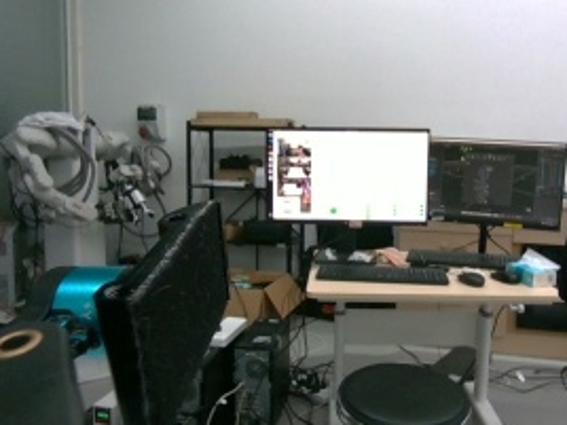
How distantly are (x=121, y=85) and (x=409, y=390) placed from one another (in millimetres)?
3194

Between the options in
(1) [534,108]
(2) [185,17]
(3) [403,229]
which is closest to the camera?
(3) [403,229]

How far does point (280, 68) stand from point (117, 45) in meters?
1.267

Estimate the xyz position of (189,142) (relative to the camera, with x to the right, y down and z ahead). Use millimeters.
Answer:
(-597, -456, 3092)

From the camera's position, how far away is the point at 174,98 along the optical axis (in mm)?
3441

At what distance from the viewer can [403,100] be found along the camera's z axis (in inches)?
115.85

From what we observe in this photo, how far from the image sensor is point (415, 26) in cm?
286.7

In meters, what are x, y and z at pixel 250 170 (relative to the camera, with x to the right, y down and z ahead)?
(-0.206, -0.284, 3.121)

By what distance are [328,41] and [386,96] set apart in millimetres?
536

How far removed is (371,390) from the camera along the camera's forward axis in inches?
43.17

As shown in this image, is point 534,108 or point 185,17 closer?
point 534,108

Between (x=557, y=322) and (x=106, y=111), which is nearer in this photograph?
(x=557, y=322)

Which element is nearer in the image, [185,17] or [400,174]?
[400,174]

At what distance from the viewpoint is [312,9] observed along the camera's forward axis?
3.057m

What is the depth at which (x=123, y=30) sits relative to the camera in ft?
11.496

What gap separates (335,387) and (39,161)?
1942 mm

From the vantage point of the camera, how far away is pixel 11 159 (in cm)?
261.0

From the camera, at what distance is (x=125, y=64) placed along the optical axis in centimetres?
353.3

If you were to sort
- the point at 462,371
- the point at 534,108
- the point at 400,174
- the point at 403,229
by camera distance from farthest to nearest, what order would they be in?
1. the point at 534,108
2. the point at 403,229
3. the point at 462,371
4. the point at 400,174

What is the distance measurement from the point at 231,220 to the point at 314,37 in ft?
4.683

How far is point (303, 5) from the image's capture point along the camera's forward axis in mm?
3070

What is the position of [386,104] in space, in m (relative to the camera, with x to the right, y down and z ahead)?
(0.684, -0.718, 2.978)

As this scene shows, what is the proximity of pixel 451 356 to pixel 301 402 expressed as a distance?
813 millimetres
